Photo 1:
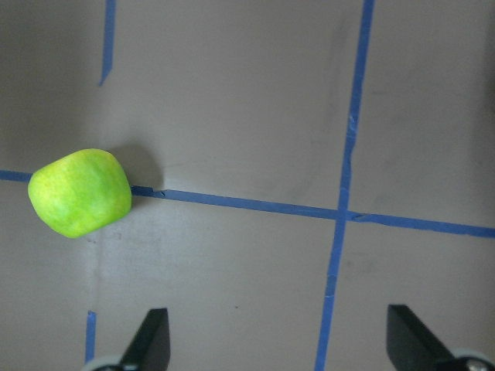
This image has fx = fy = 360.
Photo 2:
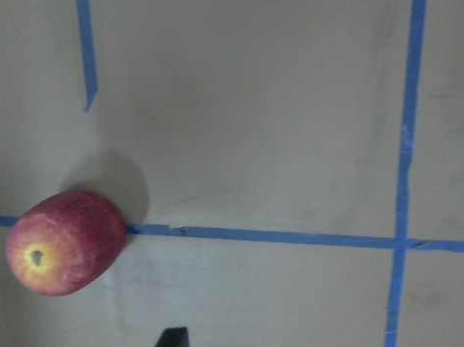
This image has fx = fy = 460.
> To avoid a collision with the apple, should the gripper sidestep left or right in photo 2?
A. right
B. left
A
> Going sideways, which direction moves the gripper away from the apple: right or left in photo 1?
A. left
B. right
B
